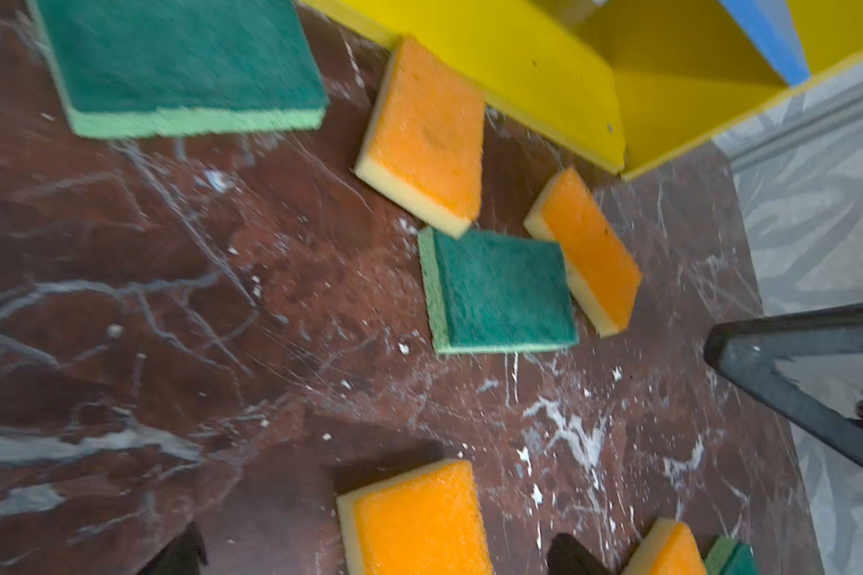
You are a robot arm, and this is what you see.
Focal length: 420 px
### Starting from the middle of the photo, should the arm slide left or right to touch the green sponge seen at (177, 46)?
Left.

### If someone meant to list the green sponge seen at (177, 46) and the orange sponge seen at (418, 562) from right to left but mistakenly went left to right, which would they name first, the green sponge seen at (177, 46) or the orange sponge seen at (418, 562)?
The green sponge.

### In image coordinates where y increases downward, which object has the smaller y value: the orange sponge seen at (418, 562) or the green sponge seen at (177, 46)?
The green sponge.

